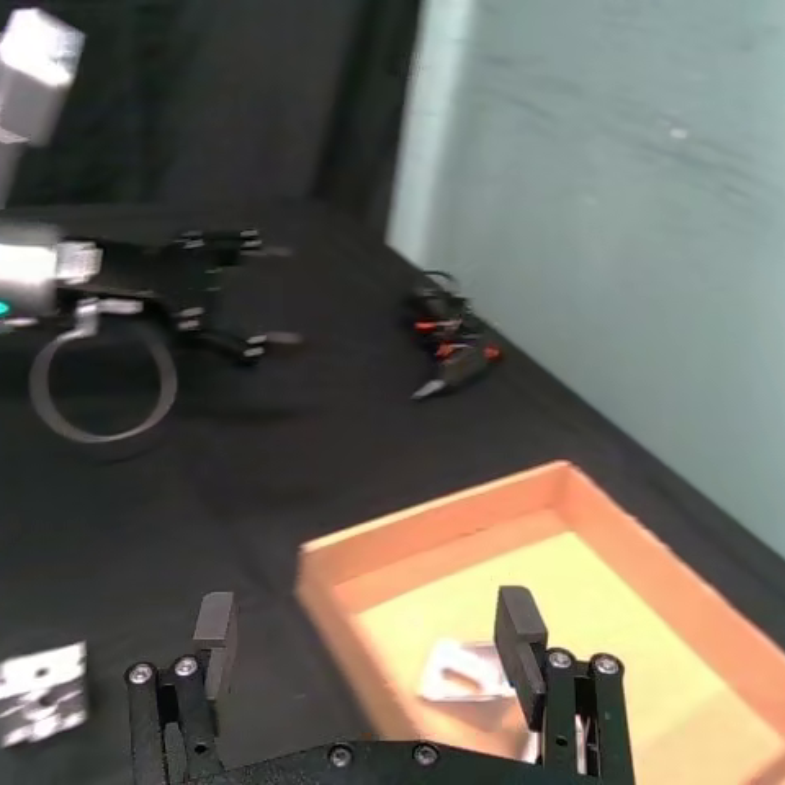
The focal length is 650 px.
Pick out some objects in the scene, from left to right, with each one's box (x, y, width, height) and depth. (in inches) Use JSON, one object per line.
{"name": "silver metal part", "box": [329, 746, 24, 23], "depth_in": 3.5}
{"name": "black and orange tool", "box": [407, 271, 95, 130], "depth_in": 22.2}
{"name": "silver metal part", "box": [414, 744, 24, 23], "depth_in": 3.4}
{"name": "silver metal part", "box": [419, 639, 96, 64], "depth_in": 13.3}

